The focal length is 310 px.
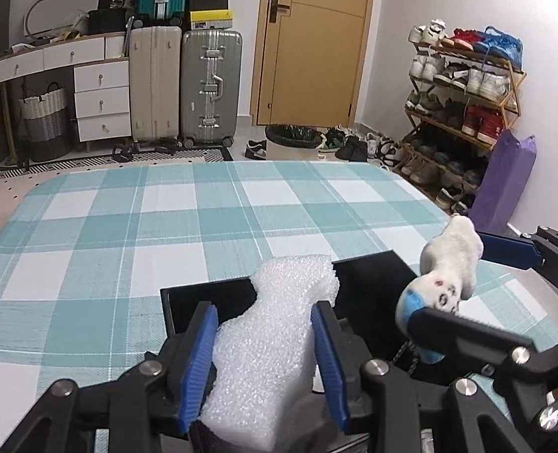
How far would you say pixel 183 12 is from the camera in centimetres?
137.2

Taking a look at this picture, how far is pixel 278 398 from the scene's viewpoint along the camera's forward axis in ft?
0.32

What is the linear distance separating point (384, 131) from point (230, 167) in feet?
6.96

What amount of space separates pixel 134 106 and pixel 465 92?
5.856 ft

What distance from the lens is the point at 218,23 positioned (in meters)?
1.49

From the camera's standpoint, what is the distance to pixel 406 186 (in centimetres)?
54.6

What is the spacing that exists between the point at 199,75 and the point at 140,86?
1.135ft

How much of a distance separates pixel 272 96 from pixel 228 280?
7.608 feet

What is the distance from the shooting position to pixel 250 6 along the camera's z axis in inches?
69.63

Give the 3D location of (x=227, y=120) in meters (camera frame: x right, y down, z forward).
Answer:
(-0.309, -0.645, 1.758)

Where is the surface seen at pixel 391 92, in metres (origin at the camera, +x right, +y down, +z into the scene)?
(0.886, -1.045, 2.105)

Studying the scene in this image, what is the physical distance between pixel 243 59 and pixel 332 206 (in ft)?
6.58

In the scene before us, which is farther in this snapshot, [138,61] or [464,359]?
[138,61]

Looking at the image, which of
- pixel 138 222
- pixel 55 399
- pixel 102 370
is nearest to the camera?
pixel 55 399

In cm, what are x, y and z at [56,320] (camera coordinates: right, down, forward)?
(-19.3, 8.2, 20.5)

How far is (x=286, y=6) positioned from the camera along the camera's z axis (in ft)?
6.02

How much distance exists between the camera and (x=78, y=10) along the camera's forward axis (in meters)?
1.14

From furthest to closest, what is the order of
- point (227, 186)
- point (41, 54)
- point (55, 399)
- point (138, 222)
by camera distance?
1. point (41, 54)
2. point (227, 186)
3. point (138, 222)
4. point (55, 399)

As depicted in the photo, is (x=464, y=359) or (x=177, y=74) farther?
(x=177, y=74)

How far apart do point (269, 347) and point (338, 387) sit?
0.127 feet

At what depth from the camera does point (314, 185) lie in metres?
0.49

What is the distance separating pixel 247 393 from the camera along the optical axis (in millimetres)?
97

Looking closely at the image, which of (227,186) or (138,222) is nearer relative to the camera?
(138,222)
